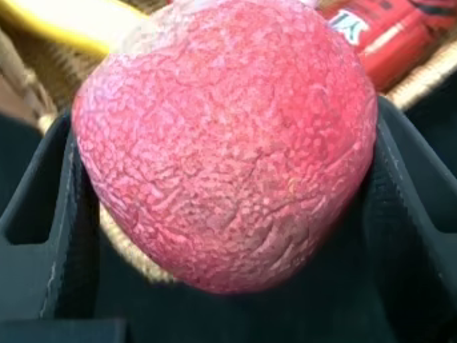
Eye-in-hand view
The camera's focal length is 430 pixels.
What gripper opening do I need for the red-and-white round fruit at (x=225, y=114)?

6.2 cm

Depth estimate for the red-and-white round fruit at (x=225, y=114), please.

8.1 cm

